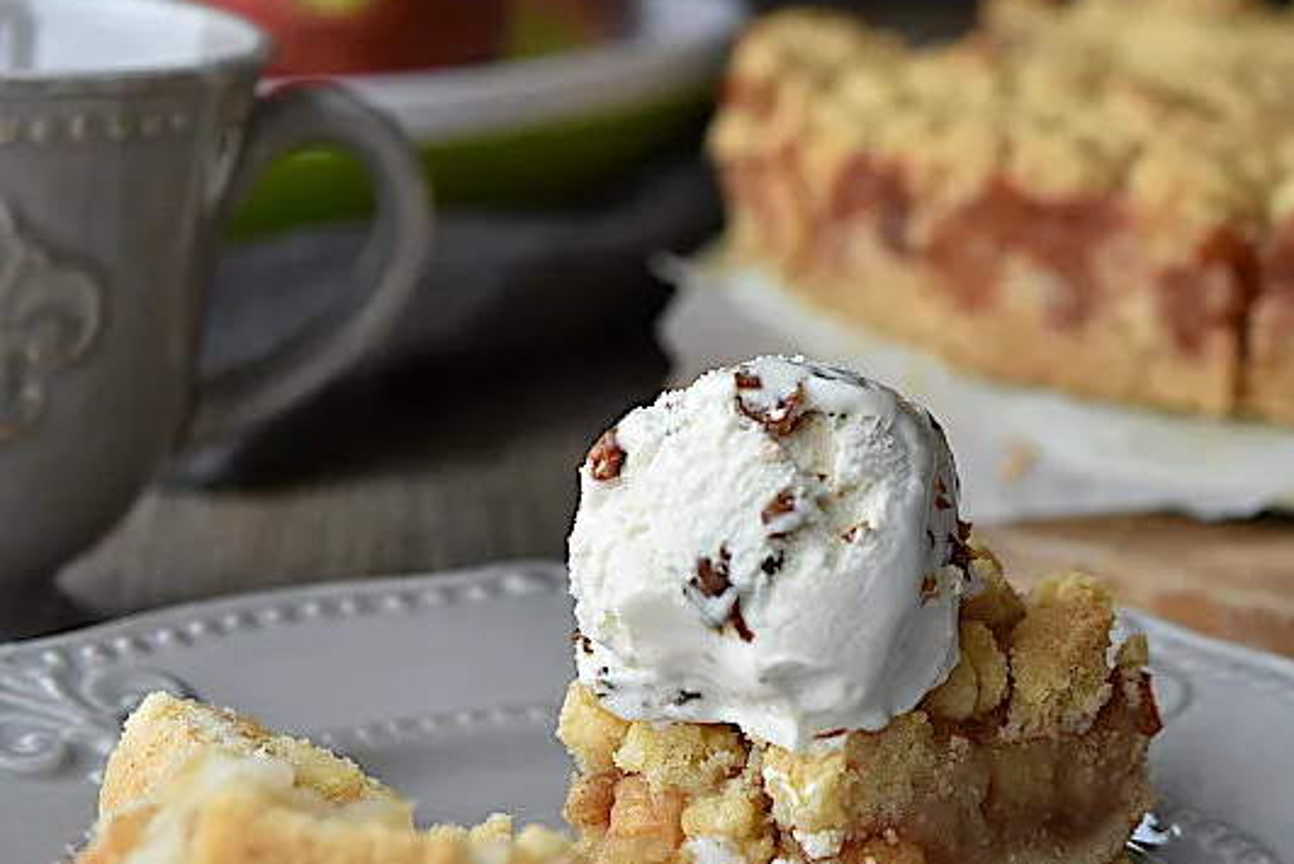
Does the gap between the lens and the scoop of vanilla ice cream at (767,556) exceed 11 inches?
yes
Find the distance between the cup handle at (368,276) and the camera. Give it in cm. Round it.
77 centimetres
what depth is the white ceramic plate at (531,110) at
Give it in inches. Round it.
34 inches
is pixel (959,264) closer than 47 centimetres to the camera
no
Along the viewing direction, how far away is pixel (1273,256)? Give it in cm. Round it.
81 centimetres
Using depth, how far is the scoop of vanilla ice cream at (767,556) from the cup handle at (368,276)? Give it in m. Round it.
0.23 metres
